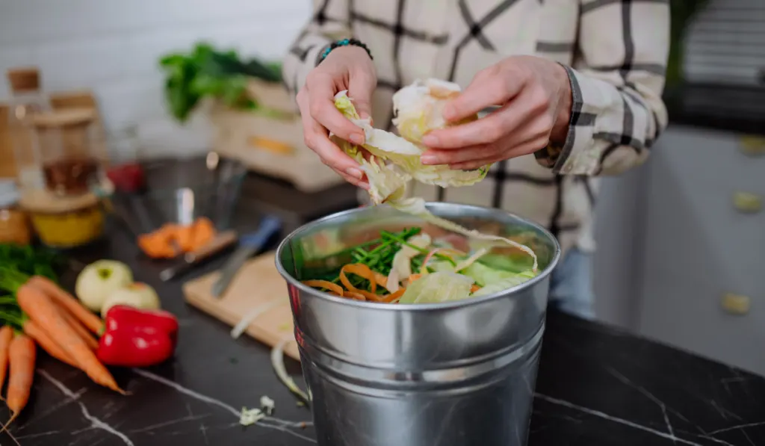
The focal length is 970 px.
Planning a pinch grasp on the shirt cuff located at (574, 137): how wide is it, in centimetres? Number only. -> 5.6
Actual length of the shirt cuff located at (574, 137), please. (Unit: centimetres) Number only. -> 9.7
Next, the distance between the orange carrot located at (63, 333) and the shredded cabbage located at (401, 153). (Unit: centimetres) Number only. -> 45.3
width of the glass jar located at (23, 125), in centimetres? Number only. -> 6.5
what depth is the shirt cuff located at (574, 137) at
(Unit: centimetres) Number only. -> 94.1
